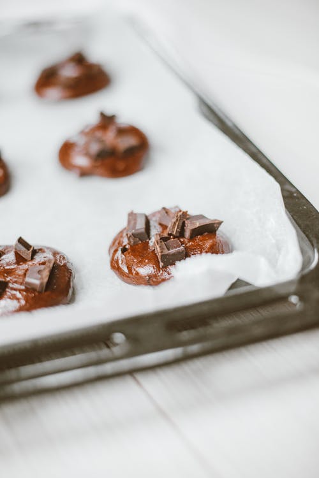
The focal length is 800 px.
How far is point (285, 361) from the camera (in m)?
0.341
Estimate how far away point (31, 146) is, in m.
0.503
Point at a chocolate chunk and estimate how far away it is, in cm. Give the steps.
Location: (200, 225)
Edges: (184, 229), (222, 222)
Apparent span = sqrt((222 - 184)^2 + (229 - 222)^2) = 39 px
Physical span: about 1.9 cm
Distance from the camera = focal length * physical span / apparent span = 800 * 1.9 / 39 = 39.0 cm
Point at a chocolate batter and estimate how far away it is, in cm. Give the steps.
Location: (147, 255)
Edges: (111, 263), (226, 239)
Apparent span = sqrt((226 - 111)^2 + (263 - 239)^2) = 117 px
Physical span: about 5.8 cm
Distance from the camera = focal length * physical span / apparent span = 800 * 5.8 / 117 = 39.7 cm
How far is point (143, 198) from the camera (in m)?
0.452
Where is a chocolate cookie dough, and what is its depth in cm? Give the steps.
Location: (162, 244)
Edges: (111, 259), (221, 224)
Apparent span = sqrt((221 - 111)^2 + (259 - 224)^2) = 115 px
Physical span: about 5.7 cm
Distance from the camera = focal length * physical span / apparent span = 800 * 5.7 / 115 = 39.7 cm
